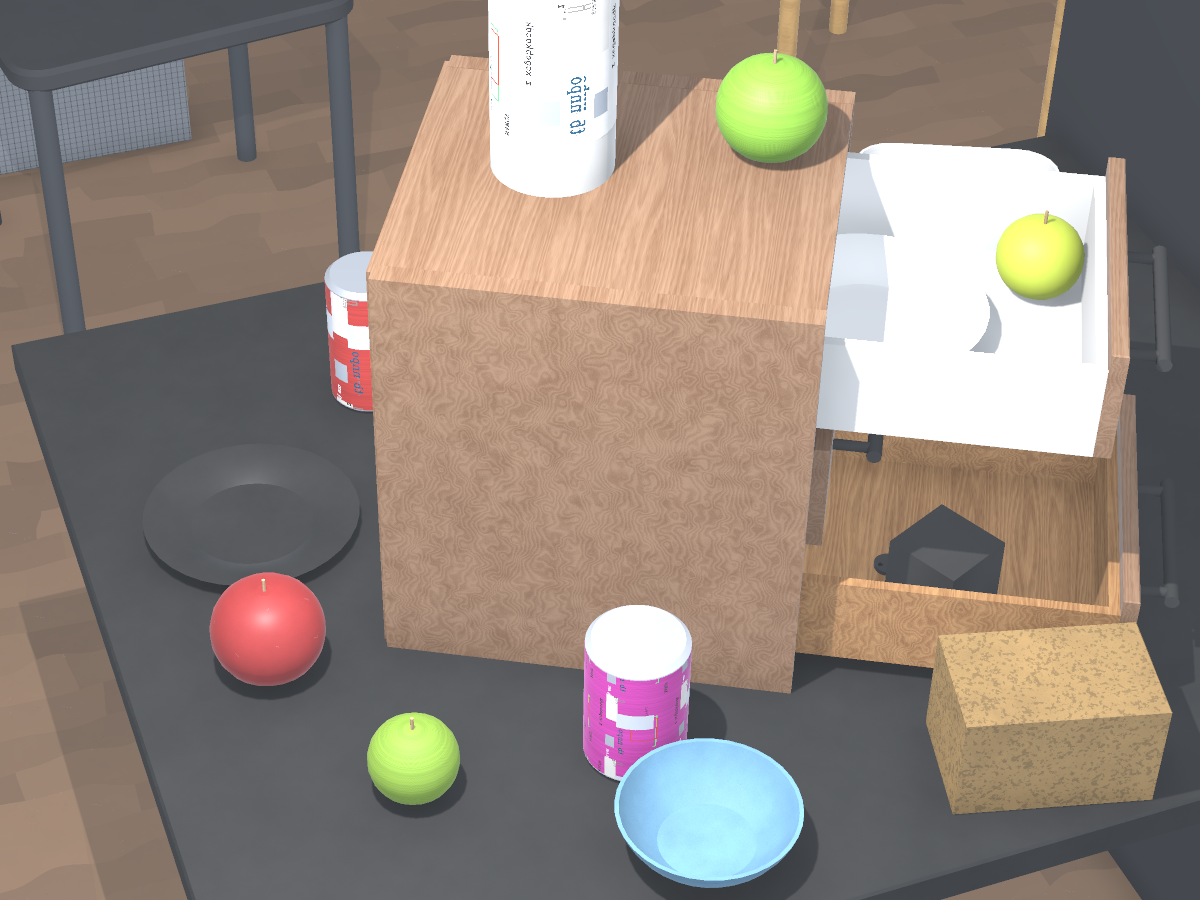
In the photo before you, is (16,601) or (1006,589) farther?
(16,601)

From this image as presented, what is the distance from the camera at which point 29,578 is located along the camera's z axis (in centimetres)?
295.7

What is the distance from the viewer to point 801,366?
1656 mm

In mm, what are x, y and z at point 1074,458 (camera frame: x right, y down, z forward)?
(376, 7, 1995)

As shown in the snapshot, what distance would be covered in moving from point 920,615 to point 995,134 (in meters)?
2.034

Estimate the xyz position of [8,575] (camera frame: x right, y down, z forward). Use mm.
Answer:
(-695, 147, 2960)

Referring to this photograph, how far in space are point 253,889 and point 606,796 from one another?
25.4 cm

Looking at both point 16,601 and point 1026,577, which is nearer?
point 1026,577

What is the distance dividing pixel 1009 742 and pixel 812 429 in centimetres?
25.5

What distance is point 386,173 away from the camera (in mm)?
3625

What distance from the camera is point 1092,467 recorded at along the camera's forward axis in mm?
1998

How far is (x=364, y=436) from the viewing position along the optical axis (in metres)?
2.068

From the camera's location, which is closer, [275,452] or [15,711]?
[275,452]

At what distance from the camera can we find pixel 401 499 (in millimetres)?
1783

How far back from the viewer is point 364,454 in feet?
6.726

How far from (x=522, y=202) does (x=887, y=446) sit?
0.432 metres

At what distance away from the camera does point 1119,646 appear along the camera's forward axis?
1766mm
